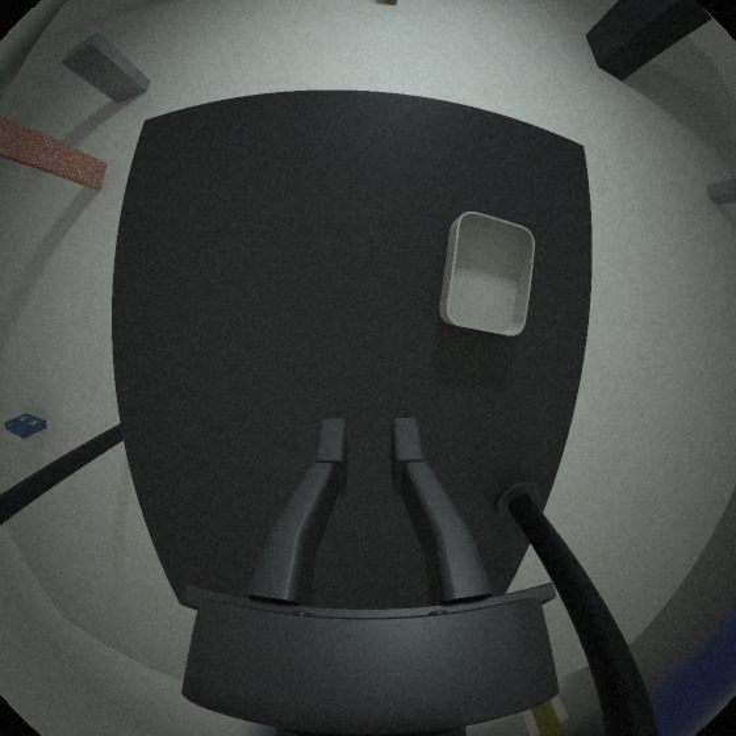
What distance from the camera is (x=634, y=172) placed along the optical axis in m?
0.983

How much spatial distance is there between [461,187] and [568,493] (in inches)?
63.69

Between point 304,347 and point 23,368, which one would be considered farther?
point 23,368

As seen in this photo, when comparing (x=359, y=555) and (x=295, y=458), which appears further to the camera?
(x=359, y=555)

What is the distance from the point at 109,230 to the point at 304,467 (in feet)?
4.950

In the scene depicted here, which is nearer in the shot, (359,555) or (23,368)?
(359,555)

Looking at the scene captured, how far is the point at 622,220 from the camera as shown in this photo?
104.2cm

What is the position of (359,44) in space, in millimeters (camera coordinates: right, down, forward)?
(-40, -1533, 864)

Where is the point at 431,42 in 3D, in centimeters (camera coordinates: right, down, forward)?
(31.1, -158.8, 86.1)

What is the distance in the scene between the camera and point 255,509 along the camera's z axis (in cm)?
48.9

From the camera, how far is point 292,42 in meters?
0.847

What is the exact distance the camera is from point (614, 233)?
3.468 ft

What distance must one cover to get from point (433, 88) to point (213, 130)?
1142mm

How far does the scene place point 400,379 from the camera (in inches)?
17.67

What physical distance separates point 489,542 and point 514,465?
7.16 inches

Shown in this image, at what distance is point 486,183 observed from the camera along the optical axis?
39.4cm

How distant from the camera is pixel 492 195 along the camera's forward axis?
1.304 feet
